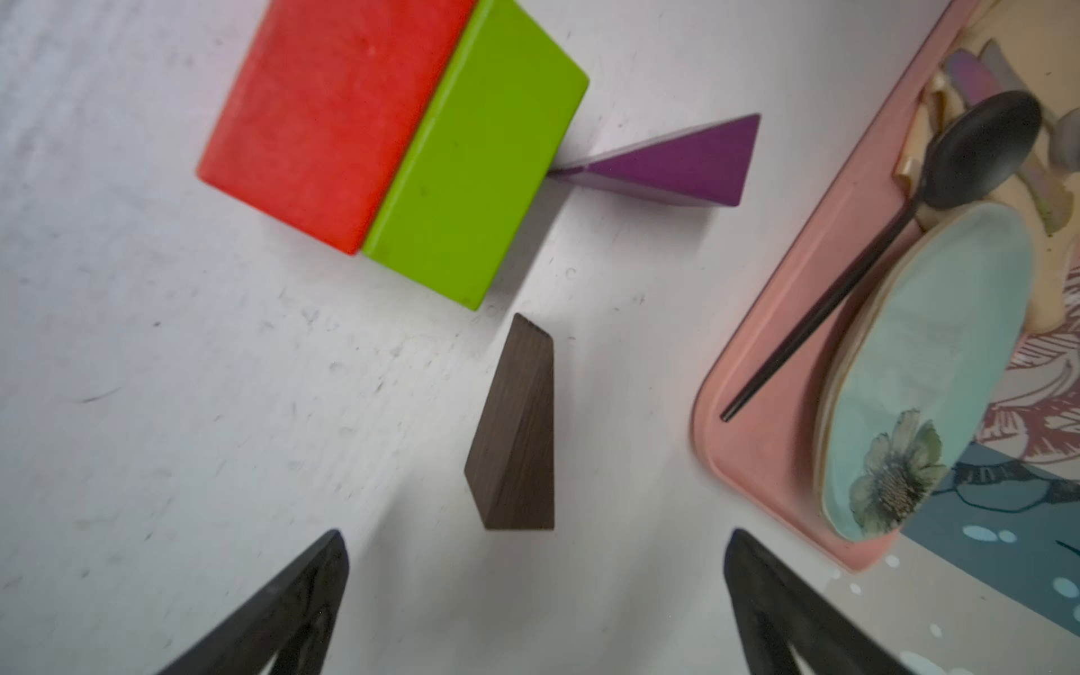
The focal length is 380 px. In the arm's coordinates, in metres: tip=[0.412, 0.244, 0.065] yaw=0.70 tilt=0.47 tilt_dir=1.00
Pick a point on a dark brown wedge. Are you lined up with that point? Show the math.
Dark brown wedge: pixel (516, 427)
Spot straight below the gripper: (506, 488)
Offset right in the picture ≈ 0.003 m
Offset up in the picture ≈ 0.018 m
Picture right, in the arm's axes = (cos(yaw), sin(yaw)) = (cos(0.70), sin(0.70)) = (0.765, 0.644)
Picture up, in the arm's axes = (-sin(yaw), cos(yaw)) = (-0.644, 0.765)
Move = offset right × picture right + offset up × picture up = 0.003 × (0.765, 0.644) + 0.018 × (-0.644, 0.765) = (-0.009, 0.016) m
Goal = tip + move = (0.412, 0.244) + (-0.009, 0.016) = (0.403, 0.260) m
Distance to move = √((-0.009)² + 0.016²) = 0.018 m
Lined up (within 0.02 m)? 0.018 < 0.02, so yes
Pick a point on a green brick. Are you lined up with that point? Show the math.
Green brick: pixel (473, 169)
Spot straight below the gripper: (506, 488)
Offset right in the picture ≈ -0.006 m
Offset up in the picture ≈ 0.084 m
Picture right, in the arm's axes = (cos(yaw), sin(yaw)) = (cos(0.70), sin(0.70)) = (0.765, 0.644)
Picture up, in the arm's axes = (-sin(yaw), cos(yaw)) = (-0.644, 0.765)
Move = offset right × picture right + offset up × picture up = -0.006 × (0.765, 0.644) + 0.084 × (-0.644, 0.765) = (-0.059, 0.060) m
Goal = tip + move = (0.412, 0.244) + (-0.059, 0.060) = (0.353, 0.304) m
Distance to move = √((-0.059)² + 0.060²) = 0.084 m
Lined up (within 0.02 m)? 0.084 ≥ 0.02, so no
